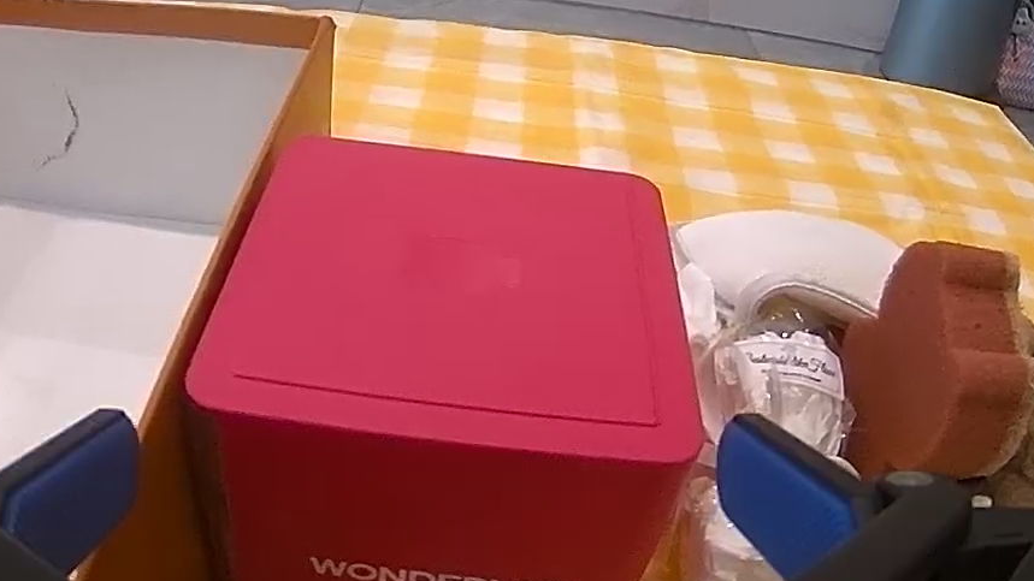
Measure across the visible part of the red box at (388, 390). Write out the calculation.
Actual size ≈ 11.3 cm
Edge pixels: (185, 389), (696, 393)
Size in the image = √((696 − 185)² + (393 − 389)²) = 511 px
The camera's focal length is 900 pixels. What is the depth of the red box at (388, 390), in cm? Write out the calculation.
Depth = focal length × actual size ÷ size in the image = 900 × 11.3 ÷ 511 = 19.9 cm
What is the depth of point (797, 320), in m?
0.319
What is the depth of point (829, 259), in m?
0.367
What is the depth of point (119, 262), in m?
0.382
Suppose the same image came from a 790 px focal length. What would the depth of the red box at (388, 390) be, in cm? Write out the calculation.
Depth = focal length × actual size ÷ size in the image = 790 × 11.3 ÷ 511 = 17.5 cm
